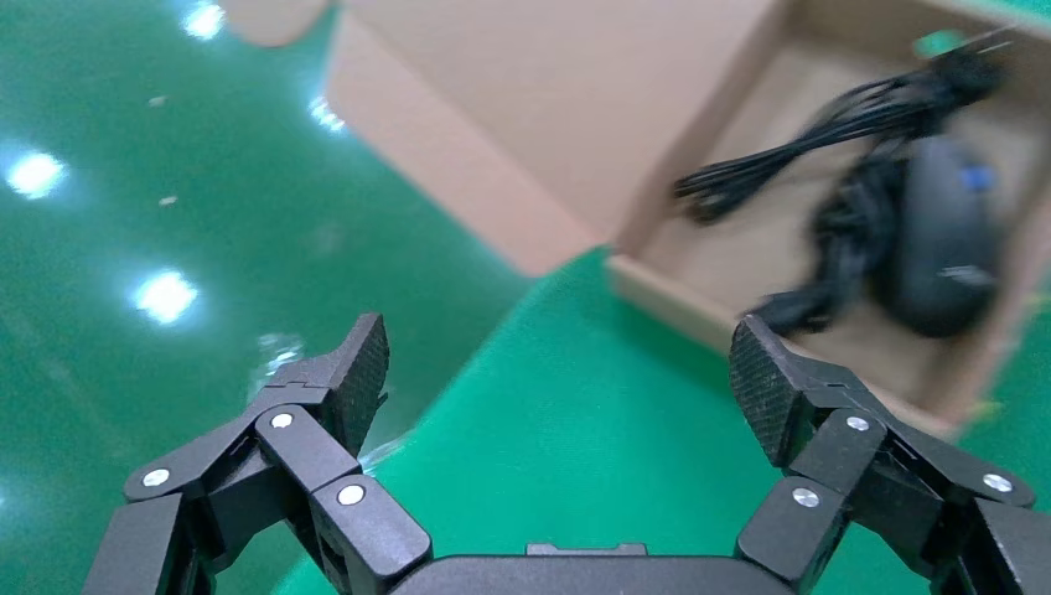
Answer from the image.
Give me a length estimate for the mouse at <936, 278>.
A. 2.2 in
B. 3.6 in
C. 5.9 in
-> B. 3.6 in
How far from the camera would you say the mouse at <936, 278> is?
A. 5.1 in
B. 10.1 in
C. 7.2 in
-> B. 10.1 in
